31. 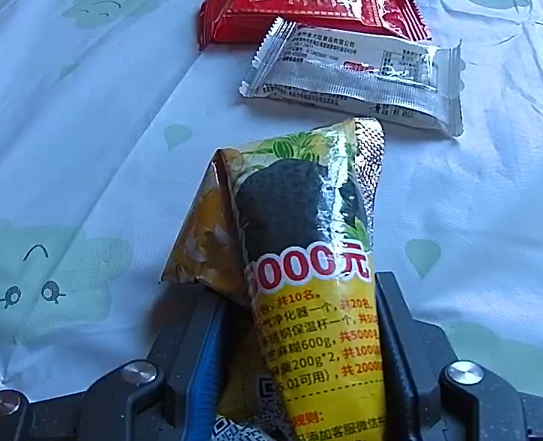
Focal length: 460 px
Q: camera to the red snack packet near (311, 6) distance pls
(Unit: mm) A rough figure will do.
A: 211 mm
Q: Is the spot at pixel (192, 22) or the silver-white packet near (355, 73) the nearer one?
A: The silver-white packet near (355, 73)
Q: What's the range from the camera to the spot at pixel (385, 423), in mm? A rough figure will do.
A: 81 mm
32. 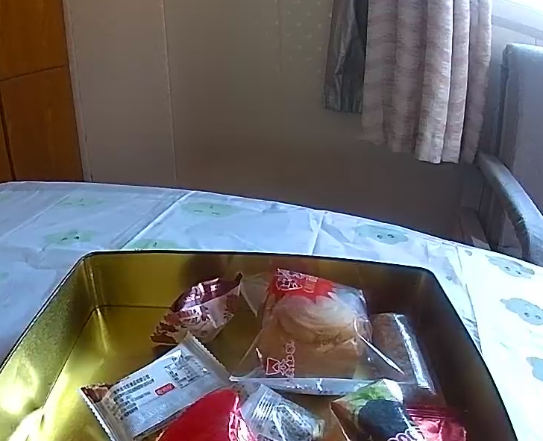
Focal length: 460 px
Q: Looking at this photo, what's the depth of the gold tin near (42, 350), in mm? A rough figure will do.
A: 264 mm
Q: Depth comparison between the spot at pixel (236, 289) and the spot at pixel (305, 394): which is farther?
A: The spot at pixel (236, 289)
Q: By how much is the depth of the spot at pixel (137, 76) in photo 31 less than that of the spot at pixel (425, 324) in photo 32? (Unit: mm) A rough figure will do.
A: 136 mm
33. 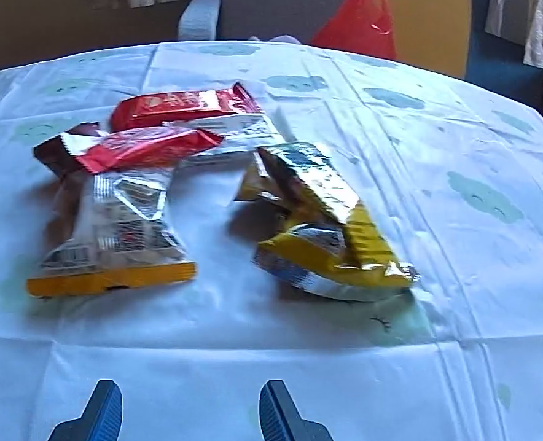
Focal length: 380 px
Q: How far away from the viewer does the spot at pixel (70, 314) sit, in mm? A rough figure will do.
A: 149 mm
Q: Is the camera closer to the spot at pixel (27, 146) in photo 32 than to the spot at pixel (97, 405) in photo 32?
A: No
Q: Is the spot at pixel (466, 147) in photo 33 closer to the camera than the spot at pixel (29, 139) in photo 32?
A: Yes
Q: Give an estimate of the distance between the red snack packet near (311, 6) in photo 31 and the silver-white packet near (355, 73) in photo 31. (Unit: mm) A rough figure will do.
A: 60 mm
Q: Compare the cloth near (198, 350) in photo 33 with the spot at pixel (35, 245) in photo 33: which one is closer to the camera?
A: The cloth near (198, 350) in photo 33
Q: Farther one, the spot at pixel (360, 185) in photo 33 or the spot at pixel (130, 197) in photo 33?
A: The spot at pixel (360, 185) in photo 33
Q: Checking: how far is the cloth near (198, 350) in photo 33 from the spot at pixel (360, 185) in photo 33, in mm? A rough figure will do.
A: 155 mm
